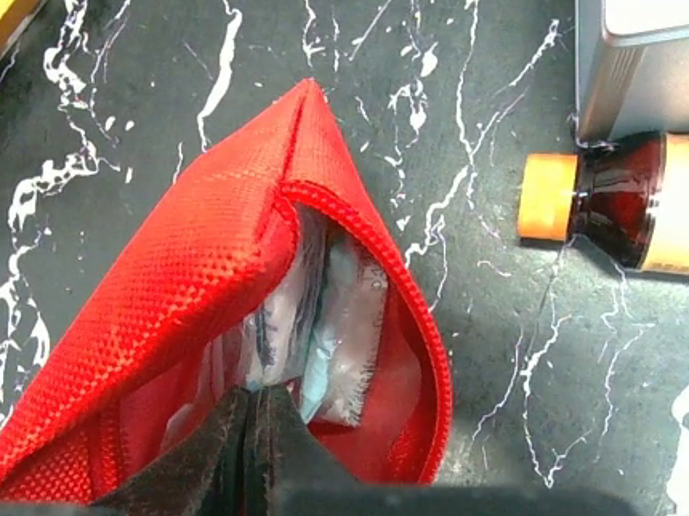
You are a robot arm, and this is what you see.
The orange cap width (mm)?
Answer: 15 mm.
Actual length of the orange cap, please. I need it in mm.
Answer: 27 mm.
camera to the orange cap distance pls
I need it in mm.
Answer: 204 mm.
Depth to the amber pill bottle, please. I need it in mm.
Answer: 185 mm.
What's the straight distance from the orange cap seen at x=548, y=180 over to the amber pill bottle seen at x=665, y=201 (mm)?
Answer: 35 mm.
